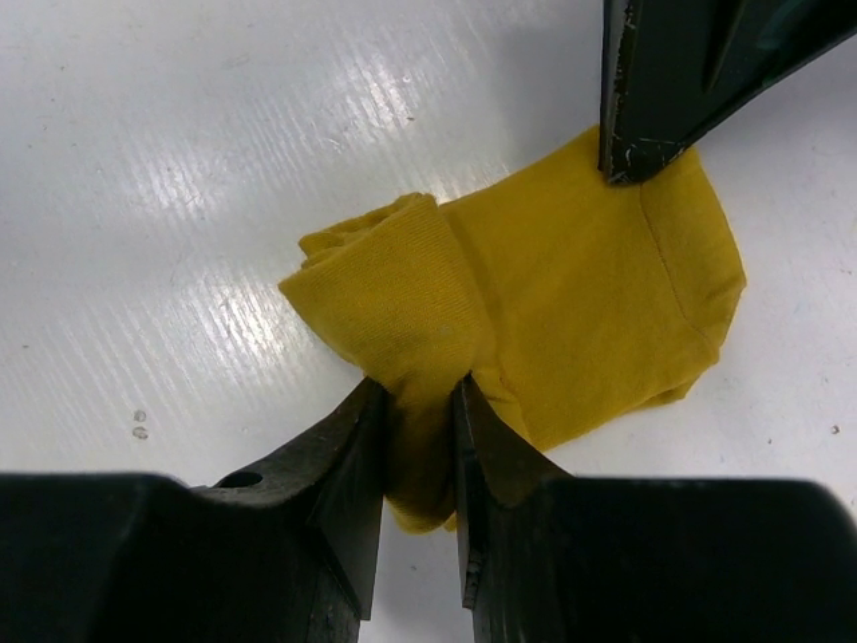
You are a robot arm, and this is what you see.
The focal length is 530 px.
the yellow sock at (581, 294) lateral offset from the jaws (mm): 49 to the right
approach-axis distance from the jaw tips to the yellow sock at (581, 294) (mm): 28
